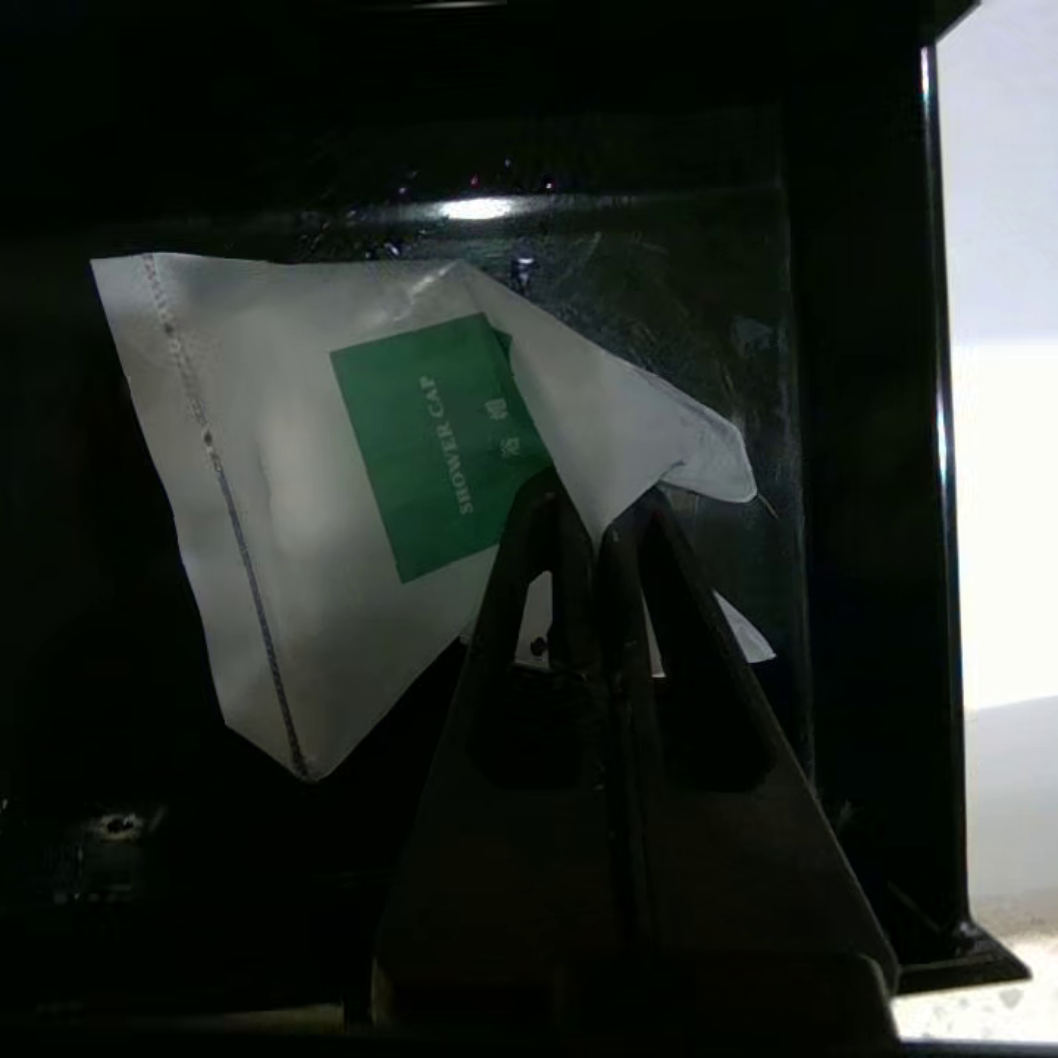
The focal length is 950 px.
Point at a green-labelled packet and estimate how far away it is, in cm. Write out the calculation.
Position in the image: (451, 450)
Edge pixels: (415, 331), (484, 548)
Size in the image = sqrt((484 - 415)**2 + (548 - 331)**2) = 228 px
Actual size ~ 3.3 cm
Depth = focal length * actual size / size in the image = 950 * 3.3 / 228 = 13.8 cm
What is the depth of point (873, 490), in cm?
13.3
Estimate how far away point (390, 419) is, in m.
0.138
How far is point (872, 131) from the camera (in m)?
0.125
